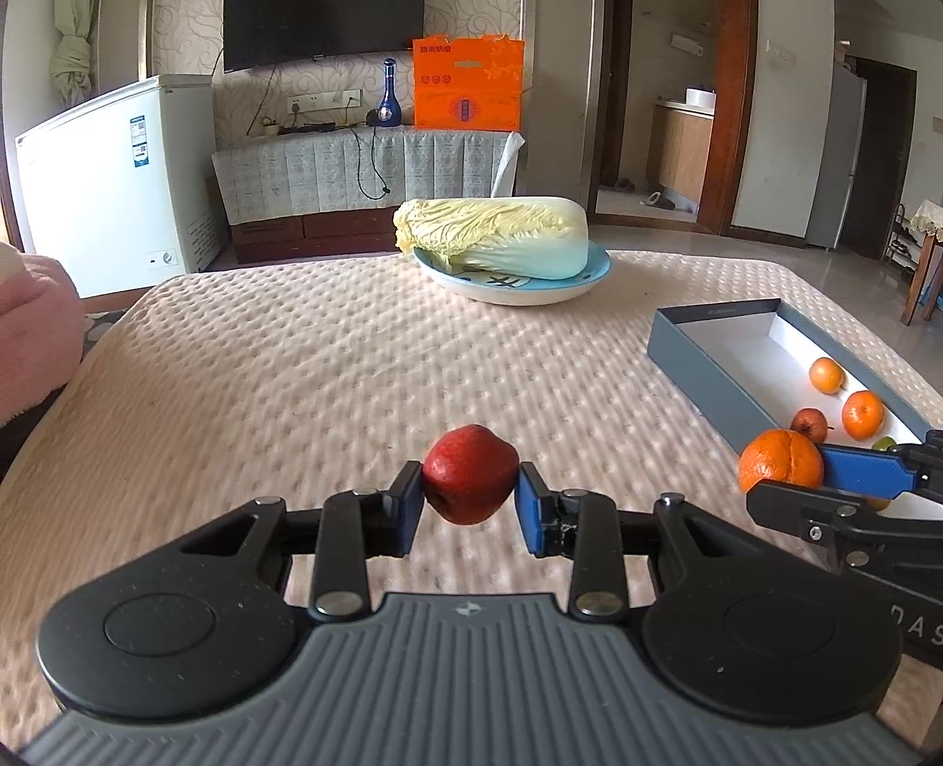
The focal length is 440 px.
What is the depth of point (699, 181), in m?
2.62
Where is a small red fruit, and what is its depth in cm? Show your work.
Pixel: (470, 469)
Endpoints: (440, 514), (495, 436)
Size in the image = √((495 - 440)² + (514 - 436)²) = 95 px
Physical size ≈ 3.2 cm
Distance from the camera = focal length × physical size / size in the image = 440 × 3.2 / 95 = 14.8 cm
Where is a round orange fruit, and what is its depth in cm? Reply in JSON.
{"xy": [781, 456], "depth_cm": 14.2}
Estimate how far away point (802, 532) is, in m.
0.12
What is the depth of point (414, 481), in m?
0.13
